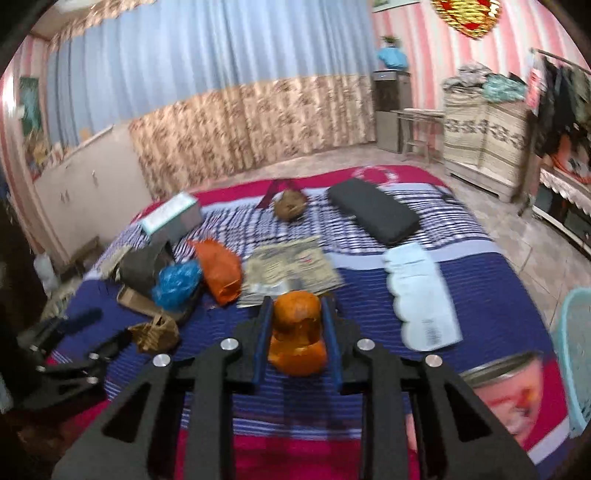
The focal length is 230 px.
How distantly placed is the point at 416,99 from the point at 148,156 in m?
3.023

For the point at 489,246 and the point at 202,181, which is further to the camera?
the point at 202,181

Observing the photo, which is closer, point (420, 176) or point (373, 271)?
point (373, 271)

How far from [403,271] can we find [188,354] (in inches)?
9.46

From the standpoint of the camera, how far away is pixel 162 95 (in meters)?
1.561

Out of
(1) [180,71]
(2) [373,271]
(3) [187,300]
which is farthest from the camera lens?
(1) [180,71]

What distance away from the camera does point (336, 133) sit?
8.282 feet

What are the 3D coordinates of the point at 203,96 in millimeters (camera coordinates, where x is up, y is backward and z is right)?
(1421, -1746, -902)

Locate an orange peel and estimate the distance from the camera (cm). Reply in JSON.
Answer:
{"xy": [297, 332], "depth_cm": 11.8}

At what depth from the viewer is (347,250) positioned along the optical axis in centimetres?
28.8

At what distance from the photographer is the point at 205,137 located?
1987mm

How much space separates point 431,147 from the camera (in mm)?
2043

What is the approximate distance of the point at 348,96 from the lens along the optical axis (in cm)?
226.9

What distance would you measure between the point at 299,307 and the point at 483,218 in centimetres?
158.8

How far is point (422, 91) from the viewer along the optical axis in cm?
189.1

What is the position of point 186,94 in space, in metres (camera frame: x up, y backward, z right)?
(1.423, -1.665, -1.057)

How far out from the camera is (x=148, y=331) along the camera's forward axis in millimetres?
180

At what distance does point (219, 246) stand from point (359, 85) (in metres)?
2.854
